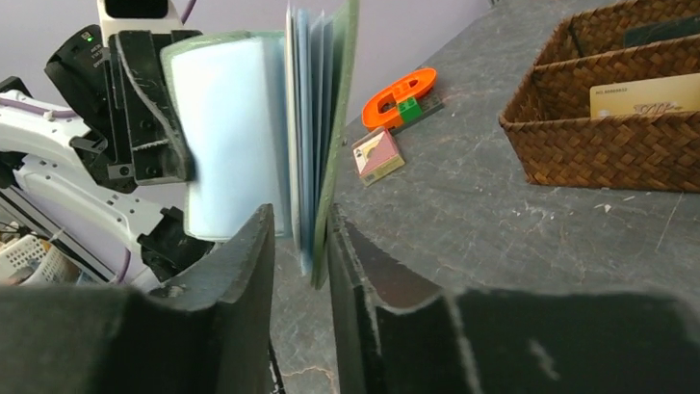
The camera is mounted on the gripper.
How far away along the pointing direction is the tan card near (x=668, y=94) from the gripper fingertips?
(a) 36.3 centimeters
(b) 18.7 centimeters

(b) 18.7 centimeters

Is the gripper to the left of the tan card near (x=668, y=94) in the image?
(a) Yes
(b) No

(a) Yes

